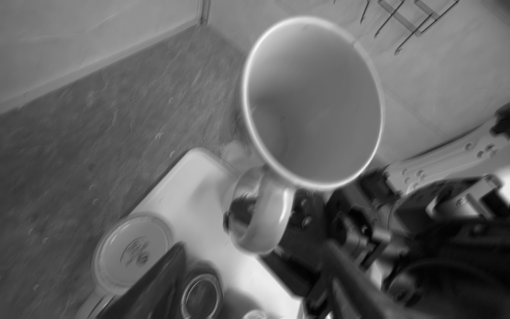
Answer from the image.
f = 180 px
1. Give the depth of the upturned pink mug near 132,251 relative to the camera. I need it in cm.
21.8 cm
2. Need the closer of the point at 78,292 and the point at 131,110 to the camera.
the point at 78,292
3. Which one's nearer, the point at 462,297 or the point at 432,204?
the point at 462,297
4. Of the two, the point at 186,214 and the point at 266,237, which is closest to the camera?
the point at 266,237
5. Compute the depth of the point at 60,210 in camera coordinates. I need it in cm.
29.6 cm
